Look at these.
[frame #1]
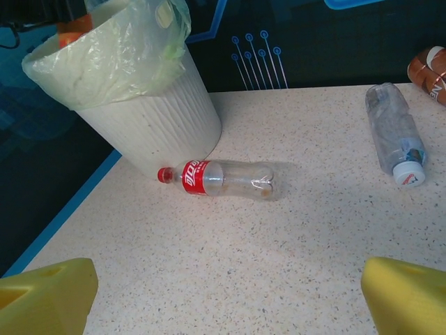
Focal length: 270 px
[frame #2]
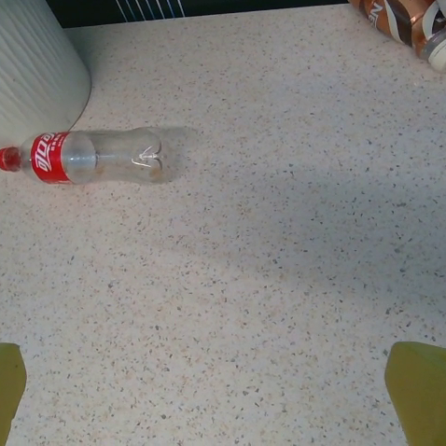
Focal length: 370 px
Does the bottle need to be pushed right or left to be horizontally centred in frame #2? right
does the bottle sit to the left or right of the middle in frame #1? right
